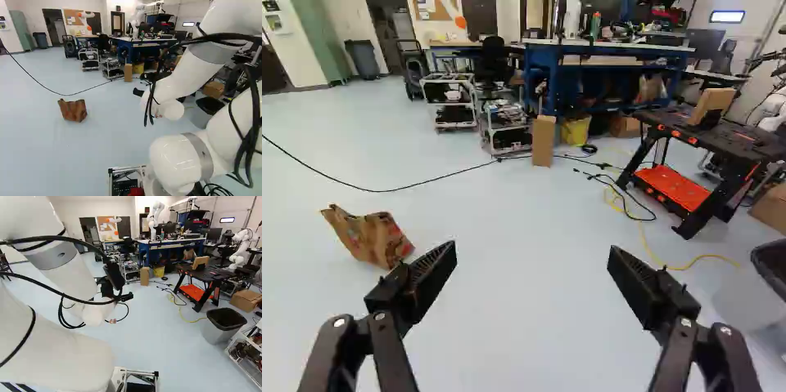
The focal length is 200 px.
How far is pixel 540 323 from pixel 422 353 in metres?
0.528

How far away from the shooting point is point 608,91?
247.8cm

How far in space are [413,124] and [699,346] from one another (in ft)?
11.973

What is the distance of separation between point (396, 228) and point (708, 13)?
7296 millimetres

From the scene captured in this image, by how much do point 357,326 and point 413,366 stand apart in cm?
100.4

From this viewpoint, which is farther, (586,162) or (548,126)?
(586,162)

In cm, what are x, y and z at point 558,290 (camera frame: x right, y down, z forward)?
(14.5, 46.8, 106.2)

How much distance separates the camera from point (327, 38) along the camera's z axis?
4.733 m

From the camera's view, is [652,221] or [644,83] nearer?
[652,221]

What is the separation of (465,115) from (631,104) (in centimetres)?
225.0

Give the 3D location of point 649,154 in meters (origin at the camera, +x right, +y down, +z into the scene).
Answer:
(1.393, -0.602, 2.316)

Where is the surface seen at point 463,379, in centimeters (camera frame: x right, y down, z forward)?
(-27.3, 70.2, 77.5)

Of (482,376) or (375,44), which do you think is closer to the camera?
(482,376)

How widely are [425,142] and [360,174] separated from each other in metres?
0.860

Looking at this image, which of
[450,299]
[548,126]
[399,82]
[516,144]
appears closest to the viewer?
[450,299]

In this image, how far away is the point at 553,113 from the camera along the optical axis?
2.064 meters

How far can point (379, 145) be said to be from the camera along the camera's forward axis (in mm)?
2403

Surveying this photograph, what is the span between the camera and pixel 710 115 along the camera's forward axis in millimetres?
1240

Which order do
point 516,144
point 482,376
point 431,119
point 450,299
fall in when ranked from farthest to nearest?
point 431,119 > point 516,144 > point 450,299 > point 482,376

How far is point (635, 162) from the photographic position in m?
1.703

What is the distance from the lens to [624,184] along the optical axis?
180.3 cm

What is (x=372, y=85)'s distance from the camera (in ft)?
17.057

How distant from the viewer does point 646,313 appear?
12.1 cm
